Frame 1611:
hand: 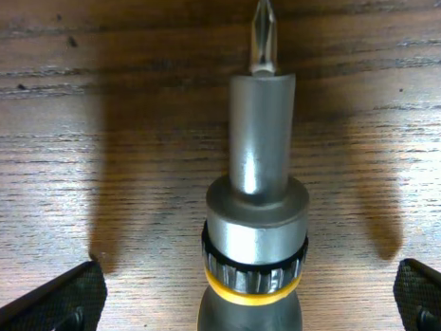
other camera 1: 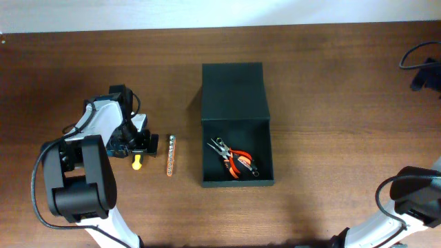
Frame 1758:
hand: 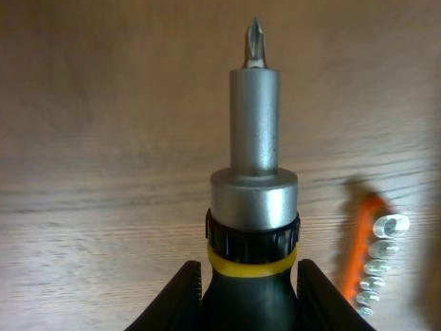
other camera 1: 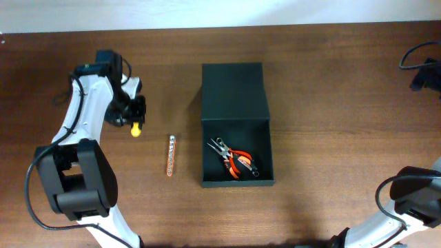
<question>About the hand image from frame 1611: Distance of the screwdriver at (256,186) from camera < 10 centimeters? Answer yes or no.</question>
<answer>yes</answer>
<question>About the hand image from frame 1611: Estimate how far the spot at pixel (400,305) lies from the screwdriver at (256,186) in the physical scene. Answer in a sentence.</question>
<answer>A straight line from the screwdriver at (256,186) to the spot at pixel (400,305) would be 6.7 centimeters long.</answer>
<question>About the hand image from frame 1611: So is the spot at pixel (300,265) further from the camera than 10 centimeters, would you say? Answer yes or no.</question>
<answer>no</answer>
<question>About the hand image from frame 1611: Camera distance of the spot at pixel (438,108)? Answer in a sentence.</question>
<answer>The spot at pixel (438,108) lies at roughly 6.4 centimeters from the camera.</answer>
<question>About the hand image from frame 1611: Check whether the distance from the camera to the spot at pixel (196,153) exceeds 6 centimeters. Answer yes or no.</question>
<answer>yes</answer>
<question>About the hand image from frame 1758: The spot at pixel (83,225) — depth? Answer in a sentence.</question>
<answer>From the look of it, the spot at pixel (83,225) is 18.7 centimeters from the camera.</answer>
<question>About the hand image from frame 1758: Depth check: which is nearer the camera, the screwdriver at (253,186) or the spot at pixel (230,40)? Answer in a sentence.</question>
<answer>Comparing how far the screwdriver at (253,186) and the spot at pixel (230,40) are from the camera, the nearer is the screwdriver at (253,186).</answer>
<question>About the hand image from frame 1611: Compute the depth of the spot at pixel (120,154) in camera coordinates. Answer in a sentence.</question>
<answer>The picture puts the spot at pixel (120,154) at a depth of 7.8 centimeters.</answer>
